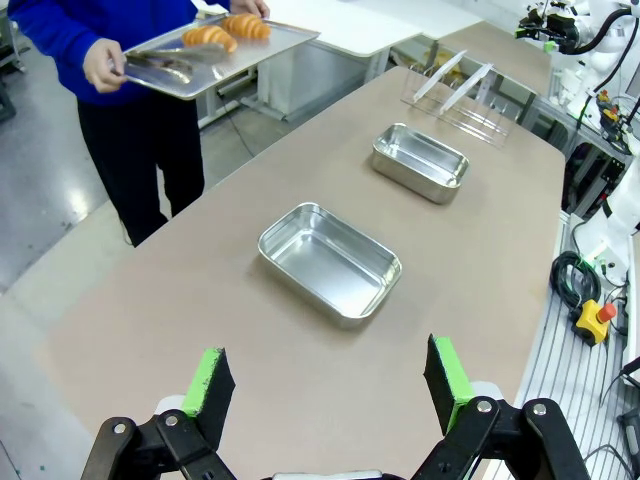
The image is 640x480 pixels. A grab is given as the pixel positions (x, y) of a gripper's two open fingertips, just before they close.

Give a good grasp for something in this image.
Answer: [[268, 293], [308, 277]]

